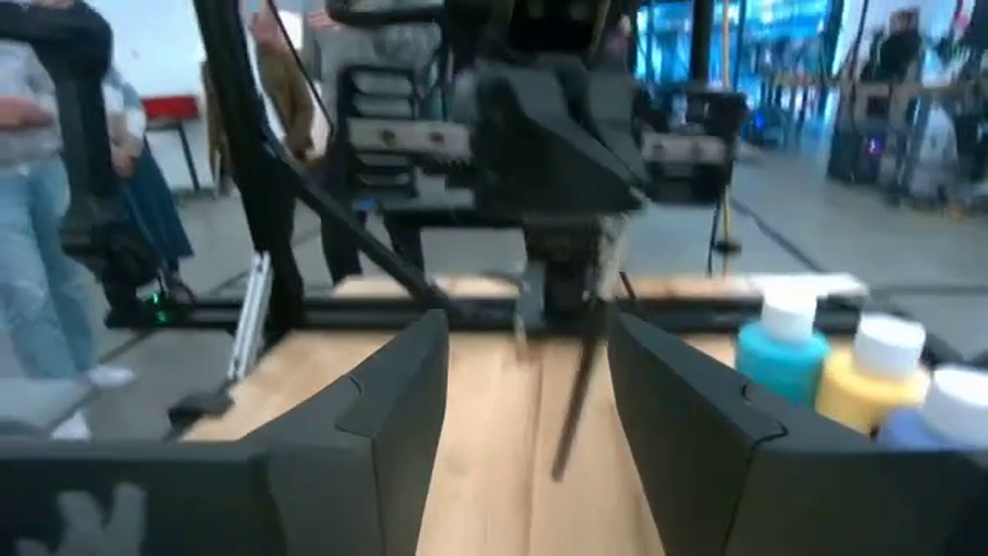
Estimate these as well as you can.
Ignoring sideways offset, the white cap at column 889, row 339 is ahead of the fingertips along the tool axis by 12.6 centimeters.
To be in line with the white cap at column 889, row 339, the fingertips should slide 18.9 centimeters to the right.
